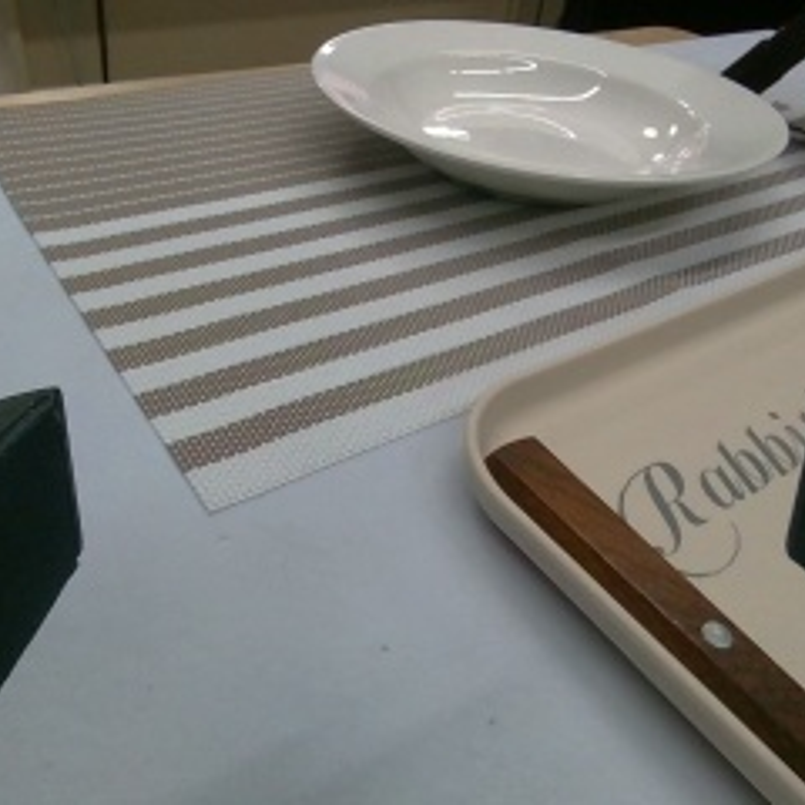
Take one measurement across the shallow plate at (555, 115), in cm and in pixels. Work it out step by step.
Real size ~ 19.5 cm
Edges: (313, 76), (777, 154)
Size in the image = sqrt((777 - 313)**2 + (154 - 76)**2) = 471 px
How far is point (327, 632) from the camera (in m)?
0.152
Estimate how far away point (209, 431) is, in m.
0.196
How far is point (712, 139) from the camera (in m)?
0.331
